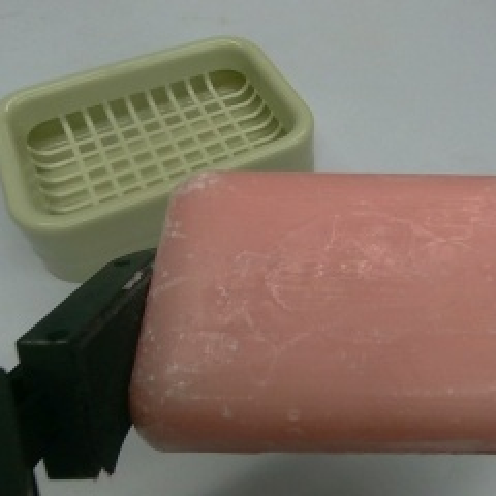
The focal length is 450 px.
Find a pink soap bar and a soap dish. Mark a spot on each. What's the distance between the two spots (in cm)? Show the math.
Pink soap bar: at (364, 325), depth ~ 7.0 cm
Soap dish: at (104, 135), depth ~ 20.1 cm
Offset across the image ~ 11.8 cm
Depth offset = 20.1 - 7.0 = 13.1 cm
Distance = sqrt(offset across the image**2 + depth offset**2) = sqrt(11.8**2 + 13.1**2) = 17.6 cm
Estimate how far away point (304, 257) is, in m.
0.077
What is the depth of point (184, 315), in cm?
7.1
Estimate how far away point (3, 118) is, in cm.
18.1
